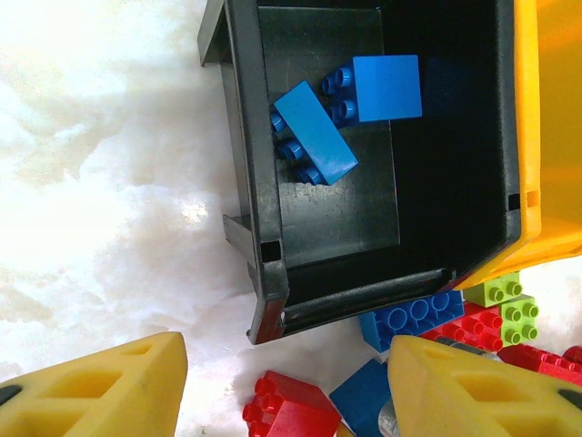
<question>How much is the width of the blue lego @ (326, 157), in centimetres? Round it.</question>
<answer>3 cm, roughly.</answer>
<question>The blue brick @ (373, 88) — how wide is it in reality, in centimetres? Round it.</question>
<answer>Probably around 3 cm.</answer>
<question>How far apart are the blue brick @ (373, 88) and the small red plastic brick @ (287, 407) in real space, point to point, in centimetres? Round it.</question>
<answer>It's about 17 cm.</answer>
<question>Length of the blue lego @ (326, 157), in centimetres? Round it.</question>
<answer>I make the blue lego @ (326, 157) about 5 cm.</answer>
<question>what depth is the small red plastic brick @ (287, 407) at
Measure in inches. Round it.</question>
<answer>That's 7 in.</answer>
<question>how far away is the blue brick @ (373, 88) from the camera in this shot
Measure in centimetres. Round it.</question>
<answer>It's 18 cm away.</answer>
